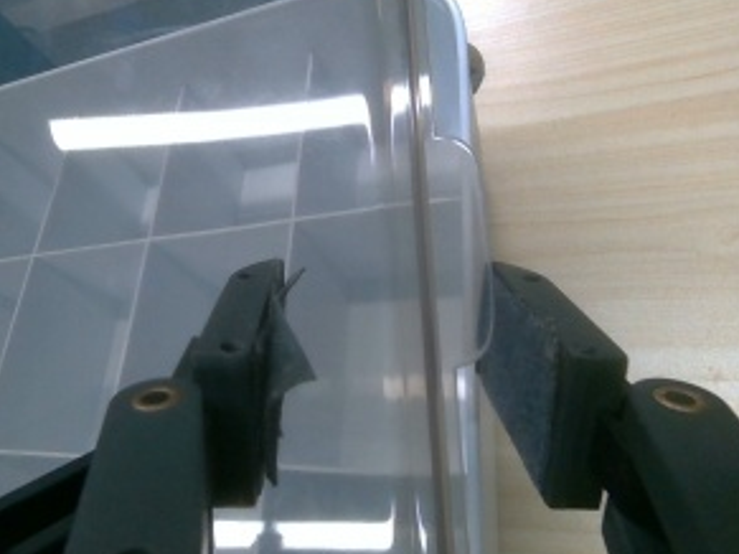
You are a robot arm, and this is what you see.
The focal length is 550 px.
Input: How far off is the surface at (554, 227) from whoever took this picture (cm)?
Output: About 21.3 centimeters.
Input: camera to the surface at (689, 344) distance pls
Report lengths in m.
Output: Roughly 0.186 meters from the viewpoint.
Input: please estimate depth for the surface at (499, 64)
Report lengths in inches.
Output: I'd estimate 9.6 inches.
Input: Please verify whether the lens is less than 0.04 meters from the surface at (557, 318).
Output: no
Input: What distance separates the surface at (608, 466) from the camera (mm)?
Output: Around 78 millimeters.
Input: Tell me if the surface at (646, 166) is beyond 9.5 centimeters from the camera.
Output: yes
